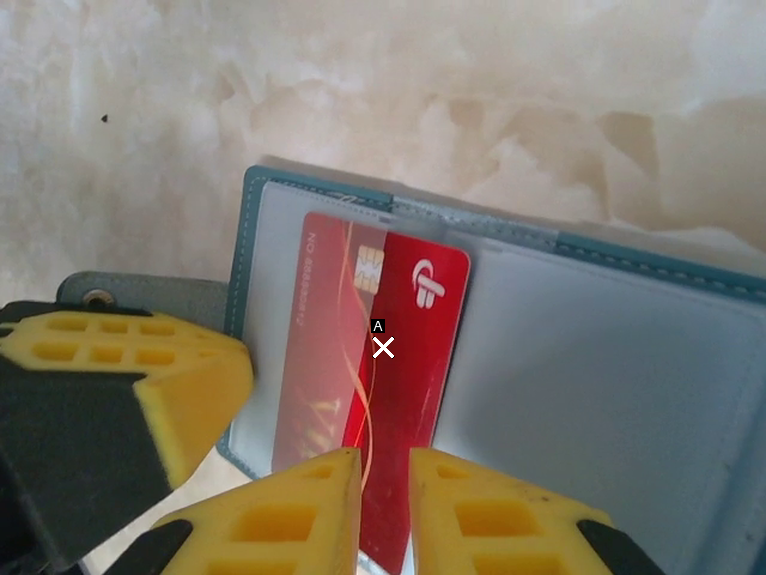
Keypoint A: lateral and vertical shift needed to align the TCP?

0.0 cm to the left, 0.8 cm up

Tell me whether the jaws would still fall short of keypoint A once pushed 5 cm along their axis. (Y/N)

N

